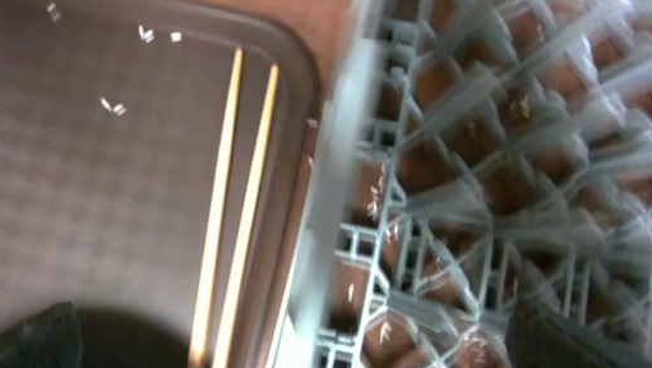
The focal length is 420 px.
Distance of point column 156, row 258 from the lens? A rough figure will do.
24 cm.

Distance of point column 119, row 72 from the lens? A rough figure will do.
26 cm.

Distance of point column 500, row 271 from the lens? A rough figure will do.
25 cm.

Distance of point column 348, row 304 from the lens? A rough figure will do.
24 cm.

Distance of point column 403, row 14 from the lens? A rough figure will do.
27 cm.

